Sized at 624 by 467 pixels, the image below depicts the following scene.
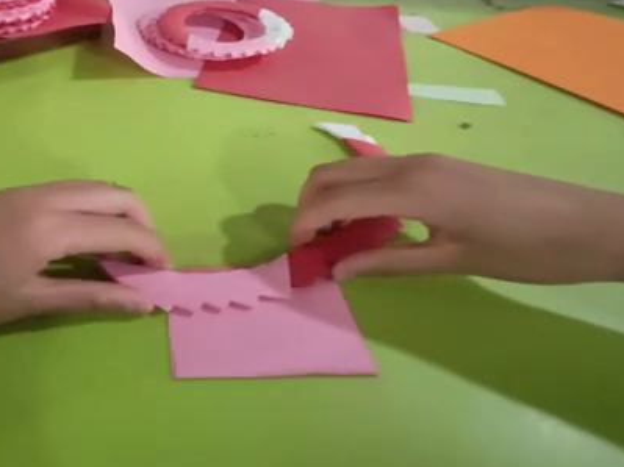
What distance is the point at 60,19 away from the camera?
31.6 cm

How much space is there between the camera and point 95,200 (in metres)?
0.183

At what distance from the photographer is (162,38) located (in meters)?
0.336

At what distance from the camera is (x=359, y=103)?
35.2 cm

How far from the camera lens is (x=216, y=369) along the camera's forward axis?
20.0cm

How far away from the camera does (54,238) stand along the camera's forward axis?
6.39 inches

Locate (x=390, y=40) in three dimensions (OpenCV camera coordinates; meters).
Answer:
(0.070, -0.216, 0.420)

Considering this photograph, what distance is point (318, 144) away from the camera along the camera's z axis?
0.311m

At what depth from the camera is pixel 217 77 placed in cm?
33.4

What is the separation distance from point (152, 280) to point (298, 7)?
15.06 inches

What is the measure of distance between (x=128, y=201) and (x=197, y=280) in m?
0.053

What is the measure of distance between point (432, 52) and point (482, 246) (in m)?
0.299

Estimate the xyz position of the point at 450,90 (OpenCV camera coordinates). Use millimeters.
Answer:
(103, -142, 391)

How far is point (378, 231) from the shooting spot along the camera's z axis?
0.862ft

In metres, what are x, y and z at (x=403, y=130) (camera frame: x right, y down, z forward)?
(0.059, -0.090, 0.345)
